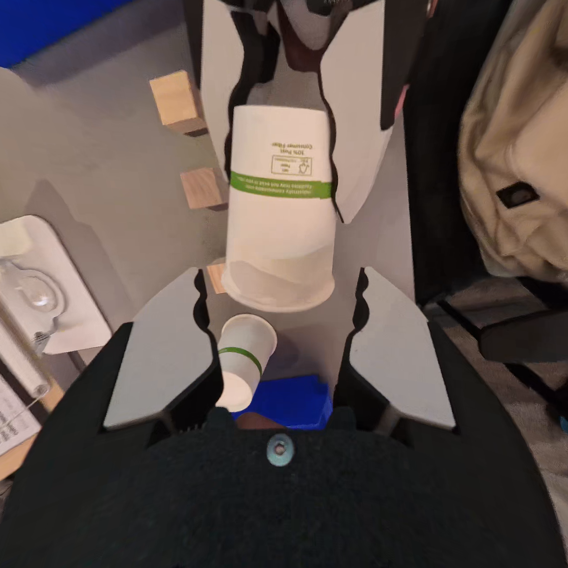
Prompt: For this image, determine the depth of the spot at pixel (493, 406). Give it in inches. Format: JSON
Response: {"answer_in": 2.4}

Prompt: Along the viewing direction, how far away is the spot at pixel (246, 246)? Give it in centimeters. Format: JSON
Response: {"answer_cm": 14.3}

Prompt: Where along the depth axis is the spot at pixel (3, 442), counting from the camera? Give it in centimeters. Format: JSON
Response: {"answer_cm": 26.8}

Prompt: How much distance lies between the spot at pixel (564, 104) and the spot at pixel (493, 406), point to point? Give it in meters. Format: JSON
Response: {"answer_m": 0.351}

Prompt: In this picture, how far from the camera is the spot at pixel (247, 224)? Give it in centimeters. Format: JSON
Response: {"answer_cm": 13.9}

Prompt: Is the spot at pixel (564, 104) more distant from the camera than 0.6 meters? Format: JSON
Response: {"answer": false}

